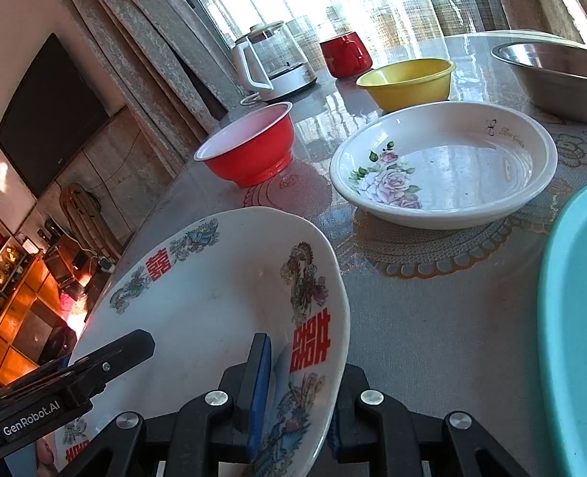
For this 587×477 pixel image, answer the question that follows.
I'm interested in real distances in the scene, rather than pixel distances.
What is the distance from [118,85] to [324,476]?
129.5 centimetres

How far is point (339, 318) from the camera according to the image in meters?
0.090

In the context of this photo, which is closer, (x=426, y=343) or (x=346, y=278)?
(x=426, y=343)

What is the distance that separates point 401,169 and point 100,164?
161.1 centimetres

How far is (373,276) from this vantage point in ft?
0.479

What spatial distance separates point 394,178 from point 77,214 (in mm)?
1886

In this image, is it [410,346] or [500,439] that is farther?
[410,346]

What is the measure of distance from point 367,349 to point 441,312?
1.44 inches

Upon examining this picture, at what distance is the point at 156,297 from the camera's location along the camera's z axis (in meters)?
0.186

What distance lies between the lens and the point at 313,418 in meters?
0.071

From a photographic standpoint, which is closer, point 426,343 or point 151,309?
point 426,343

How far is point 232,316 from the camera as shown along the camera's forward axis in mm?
156

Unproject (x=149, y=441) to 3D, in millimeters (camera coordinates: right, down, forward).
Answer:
(-38, 52, 56)

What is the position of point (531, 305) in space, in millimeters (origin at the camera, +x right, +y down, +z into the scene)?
(102, 26, 93)

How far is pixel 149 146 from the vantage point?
123.7 centimetres

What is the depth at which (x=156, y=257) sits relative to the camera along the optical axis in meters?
0.199

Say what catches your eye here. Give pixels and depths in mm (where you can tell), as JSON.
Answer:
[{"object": "steel bowl", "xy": [567, 77]}, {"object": "rose-printed white dish", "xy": [443, 168], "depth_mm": 181}]

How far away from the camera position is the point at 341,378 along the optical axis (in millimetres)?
76
